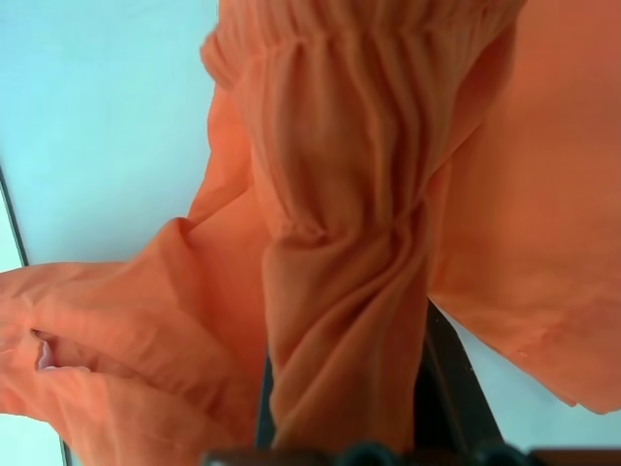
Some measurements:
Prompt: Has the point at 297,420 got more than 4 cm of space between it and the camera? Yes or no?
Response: yes

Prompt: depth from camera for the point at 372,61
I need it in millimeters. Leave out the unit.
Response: 66

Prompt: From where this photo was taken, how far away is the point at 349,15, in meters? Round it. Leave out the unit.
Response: 0.06

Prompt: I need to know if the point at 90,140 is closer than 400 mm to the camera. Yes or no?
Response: yes

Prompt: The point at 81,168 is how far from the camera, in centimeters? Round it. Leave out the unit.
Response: 24

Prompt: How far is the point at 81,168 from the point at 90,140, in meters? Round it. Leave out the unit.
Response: 0.02

